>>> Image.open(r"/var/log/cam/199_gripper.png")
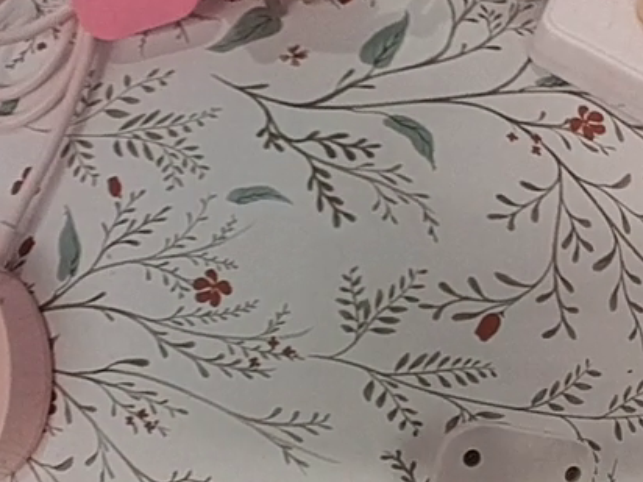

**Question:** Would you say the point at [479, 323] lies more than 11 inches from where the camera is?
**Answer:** No

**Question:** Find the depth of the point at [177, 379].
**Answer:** 7.4 inches.

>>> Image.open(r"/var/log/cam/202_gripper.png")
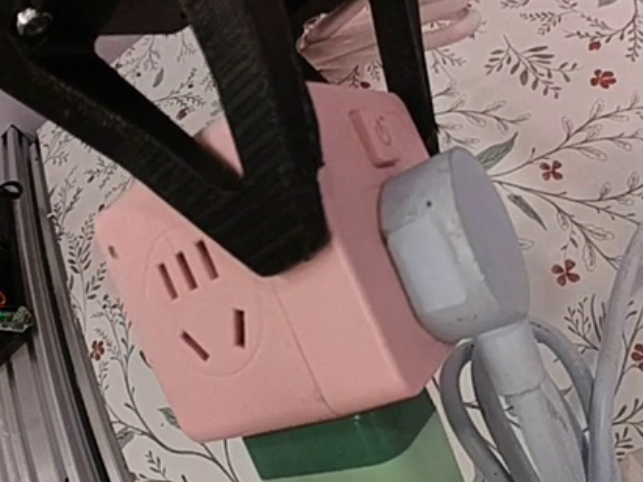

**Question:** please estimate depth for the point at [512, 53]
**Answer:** It's 12.8 inches away.

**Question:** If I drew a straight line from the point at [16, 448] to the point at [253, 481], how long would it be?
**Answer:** Looks like 8.1 inches.

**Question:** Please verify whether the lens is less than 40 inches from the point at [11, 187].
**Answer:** Yes

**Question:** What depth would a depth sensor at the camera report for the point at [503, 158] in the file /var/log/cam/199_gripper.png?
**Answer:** 7.7 inches, roughly.

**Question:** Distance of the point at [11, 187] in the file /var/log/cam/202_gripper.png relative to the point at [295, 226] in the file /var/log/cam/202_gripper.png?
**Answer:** Close to 20.4 inches.

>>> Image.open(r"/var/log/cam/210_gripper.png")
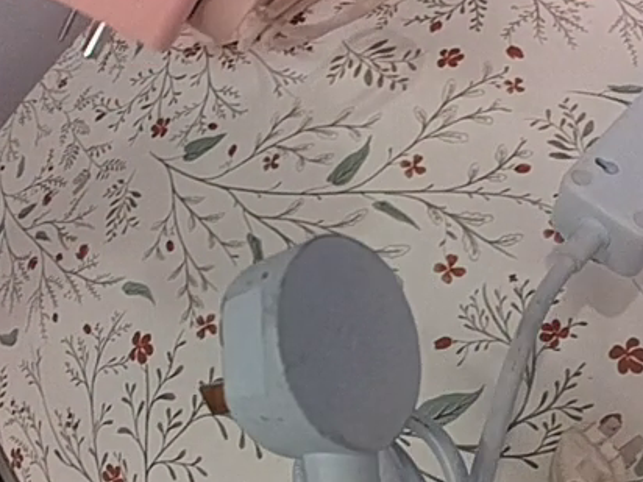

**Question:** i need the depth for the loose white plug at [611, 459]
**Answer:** 6.3 inches from the camera.

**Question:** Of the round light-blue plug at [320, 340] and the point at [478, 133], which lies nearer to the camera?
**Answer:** Closer: the round light-blue plug at [320, 340]

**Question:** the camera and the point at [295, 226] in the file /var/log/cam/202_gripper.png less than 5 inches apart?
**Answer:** Yes

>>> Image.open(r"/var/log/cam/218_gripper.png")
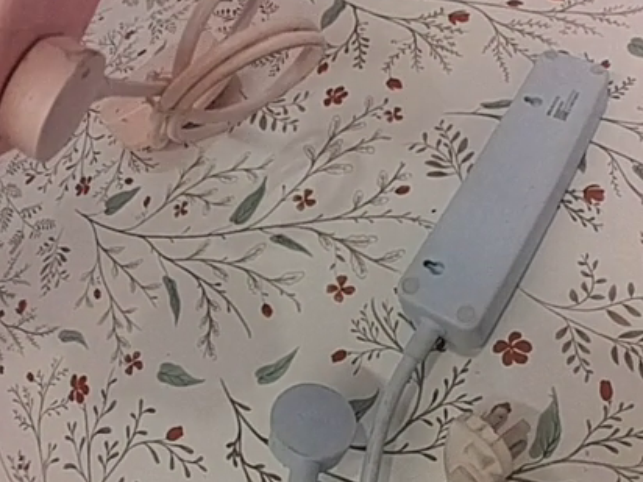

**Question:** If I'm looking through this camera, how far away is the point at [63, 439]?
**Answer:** The point at [63, 439] sits about 11.4 inches away.

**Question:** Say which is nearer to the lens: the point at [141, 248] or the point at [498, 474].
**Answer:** It's the point at [498, 474].

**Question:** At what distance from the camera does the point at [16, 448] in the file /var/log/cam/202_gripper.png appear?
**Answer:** I'd say 13.0 inches.

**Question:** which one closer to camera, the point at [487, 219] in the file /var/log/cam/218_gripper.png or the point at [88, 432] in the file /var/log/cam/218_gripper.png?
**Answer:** The point at [487, 219] in the file /var/log/cam/218_gripper.png is nearer the lens.

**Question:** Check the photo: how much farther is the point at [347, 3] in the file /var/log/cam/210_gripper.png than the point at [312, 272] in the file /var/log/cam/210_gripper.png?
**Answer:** Roughly 10.3 inches farther from the camera.

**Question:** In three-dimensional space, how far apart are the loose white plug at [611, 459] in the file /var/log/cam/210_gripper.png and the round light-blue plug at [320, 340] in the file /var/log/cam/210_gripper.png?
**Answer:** Around 5.5 inches, point to point.

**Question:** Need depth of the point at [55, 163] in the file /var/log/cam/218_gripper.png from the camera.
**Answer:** Somewhere near 16.5 inches.

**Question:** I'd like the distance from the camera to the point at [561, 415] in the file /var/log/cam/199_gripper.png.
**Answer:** 6.7 inches, roughly.

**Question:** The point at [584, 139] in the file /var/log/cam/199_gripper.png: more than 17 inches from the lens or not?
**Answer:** No

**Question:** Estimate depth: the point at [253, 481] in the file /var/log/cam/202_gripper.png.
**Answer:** Estimated at 10.2 inches.

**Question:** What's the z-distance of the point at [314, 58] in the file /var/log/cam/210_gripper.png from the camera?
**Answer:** The point at [314, 58] in the file /var/log/cam/210_gripper.png sits about 13.4 inches away.

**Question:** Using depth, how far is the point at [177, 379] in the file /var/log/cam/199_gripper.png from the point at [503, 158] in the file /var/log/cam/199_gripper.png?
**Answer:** Best guess: 5.9 inches.

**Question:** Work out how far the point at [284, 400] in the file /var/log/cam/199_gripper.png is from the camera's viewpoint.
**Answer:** Approximately 7.2 inches.

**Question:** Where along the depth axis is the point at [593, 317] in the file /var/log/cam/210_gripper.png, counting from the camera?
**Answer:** About 8.3 inches.

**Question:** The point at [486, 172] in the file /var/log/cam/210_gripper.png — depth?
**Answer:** That's 10.2 inches.

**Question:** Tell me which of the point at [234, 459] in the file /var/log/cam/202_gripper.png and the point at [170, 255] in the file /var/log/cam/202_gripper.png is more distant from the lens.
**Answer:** It would be the point at [234, 459] in the file /var/log/cam/202_gripper.png.

